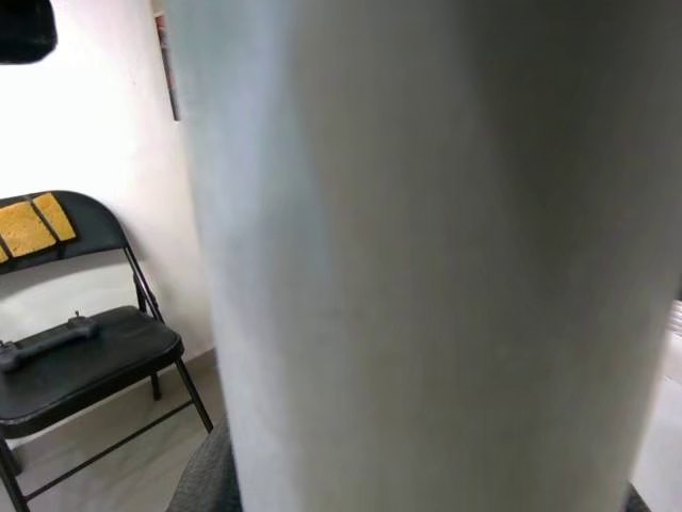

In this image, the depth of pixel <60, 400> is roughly 85cm.
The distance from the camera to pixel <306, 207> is 5cm.
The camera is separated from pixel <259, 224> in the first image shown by 5cm.
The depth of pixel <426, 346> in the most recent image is 5cm.
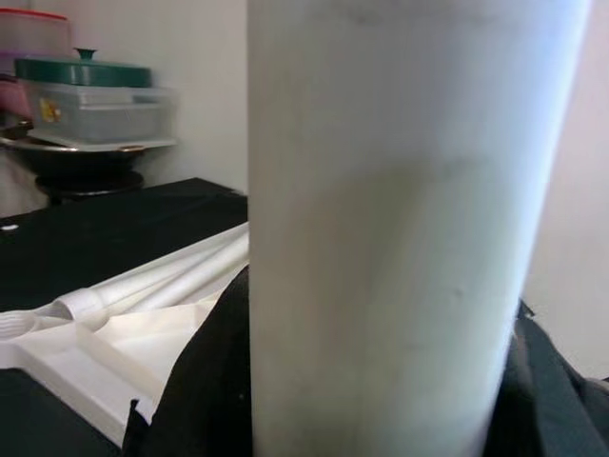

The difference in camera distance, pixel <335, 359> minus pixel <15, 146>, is -75cm.
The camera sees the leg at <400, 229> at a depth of 5cm.
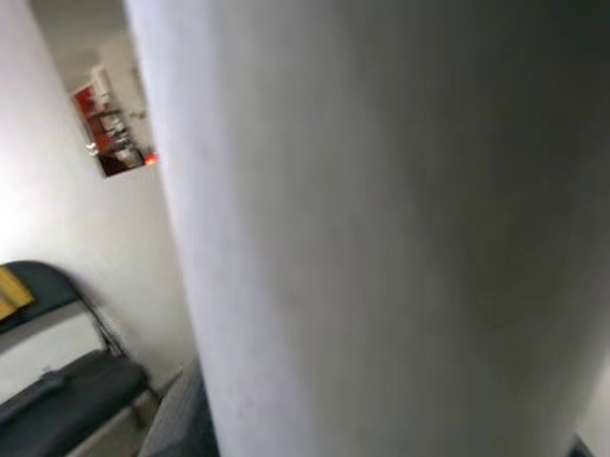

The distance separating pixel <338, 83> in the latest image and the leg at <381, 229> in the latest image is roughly 2cm.
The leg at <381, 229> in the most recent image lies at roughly 5cm from the camera.
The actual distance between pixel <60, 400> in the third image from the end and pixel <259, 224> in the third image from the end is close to 101cm.
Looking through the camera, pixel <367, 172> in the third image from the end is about 4cm away.
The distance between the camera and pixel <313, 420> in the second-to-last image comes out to 6cm.
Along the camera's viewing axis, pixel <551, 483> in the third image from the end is 6cm out.
